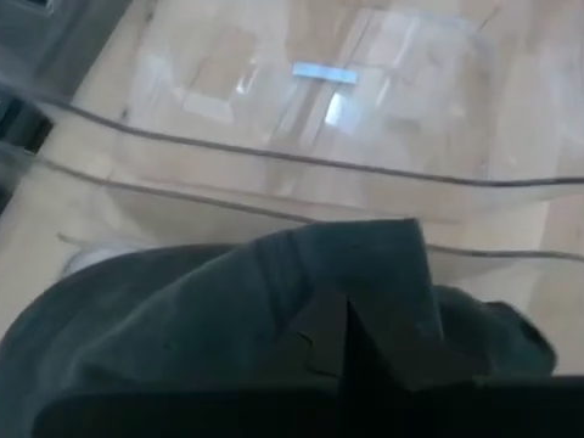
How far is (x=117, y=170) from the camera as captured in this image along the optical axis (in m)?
0.227

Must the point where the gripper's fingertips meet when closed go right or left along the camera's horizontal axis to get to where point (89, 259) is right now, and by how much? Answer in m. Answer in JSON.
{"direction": "left", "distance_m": 0.122}

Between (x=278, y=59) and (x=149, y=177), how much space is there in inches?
4.28

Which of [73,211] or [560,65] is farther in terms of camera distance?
[560,65]

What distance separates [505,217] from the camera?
23.4 cm

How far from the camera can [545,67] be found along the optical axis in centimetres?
26.1

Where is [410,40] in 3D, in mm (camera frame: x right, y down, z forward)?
(79, -118, 259)

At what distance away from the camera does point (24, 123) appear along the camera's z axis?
0.739 feet

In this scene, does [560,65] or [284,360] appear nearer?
[284,360]

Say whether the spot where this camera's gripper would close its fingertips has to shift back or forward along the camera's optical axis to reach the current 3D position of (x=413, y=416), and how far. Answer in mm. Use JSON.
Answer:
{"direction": "back", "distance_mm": 57}

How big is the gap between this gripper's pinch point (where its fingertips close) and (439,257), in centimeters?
13.7

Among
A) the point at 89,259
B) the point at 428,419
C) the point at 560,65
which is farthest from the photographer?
the point at 560,65

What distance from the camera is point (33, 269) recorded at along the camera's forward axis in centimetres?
20.8

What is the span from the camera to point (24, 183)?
22.0cm

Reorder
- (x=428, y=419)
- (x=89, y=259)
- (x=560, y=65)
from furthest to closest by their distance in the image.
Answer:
(x=560, y=65) > (x=89, y=259) > (x=428, y=419)

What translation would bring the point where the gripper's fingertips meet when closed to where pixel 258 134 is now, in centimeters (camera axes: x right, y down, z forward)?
(-3.2, -7.1, 12.8)

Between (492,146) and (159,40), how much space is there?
0.219 metres

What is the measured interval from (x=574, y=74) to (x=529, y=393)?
1.003 feet

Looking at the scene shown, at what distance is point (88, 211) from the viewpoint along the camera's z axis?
0.724ft

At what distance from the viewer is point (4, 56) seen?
0.239 m

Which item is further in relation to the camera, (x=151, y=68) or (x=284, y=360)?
(x=151, y=68)

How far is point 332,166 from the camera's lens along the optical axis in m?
0.235

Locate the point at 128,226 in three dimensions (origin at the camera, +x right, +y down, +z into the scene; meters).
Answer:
(-0.091, 0.004, 0.221)

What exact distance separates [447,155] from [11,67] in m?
0.268

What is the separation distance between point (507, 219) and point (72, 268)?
250 millimetres

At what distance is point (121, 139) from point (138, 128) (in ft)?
0.038

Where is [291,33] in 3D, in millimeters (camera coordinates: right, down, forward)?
(0, -120, 255)
